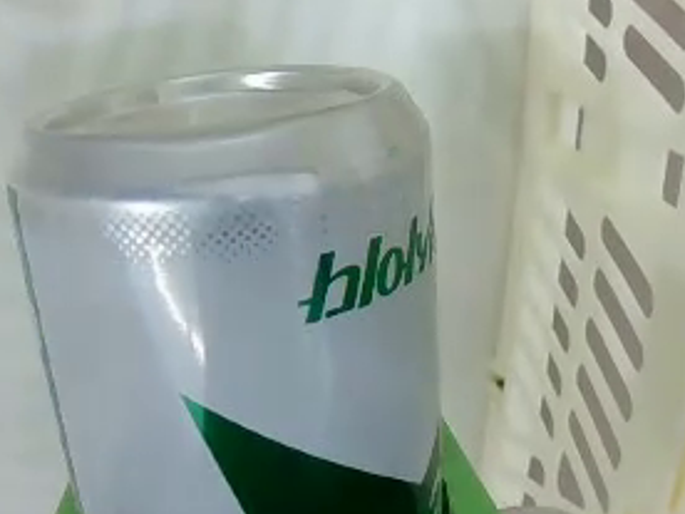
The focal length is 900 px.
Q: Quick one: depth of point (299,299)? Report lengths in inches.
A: 3.6 in
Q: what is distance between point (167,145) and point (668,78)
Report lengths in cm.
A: 10.6 cm
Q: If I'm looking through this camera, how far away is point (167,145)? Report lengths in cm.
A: 8.8 cm
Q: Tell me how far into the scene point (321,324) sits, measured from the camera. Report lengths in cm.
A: 9.3 cm
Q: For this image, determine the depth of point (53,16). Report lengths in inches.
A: 7.5 in
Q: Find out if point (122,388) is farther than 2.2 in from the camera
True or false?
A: true
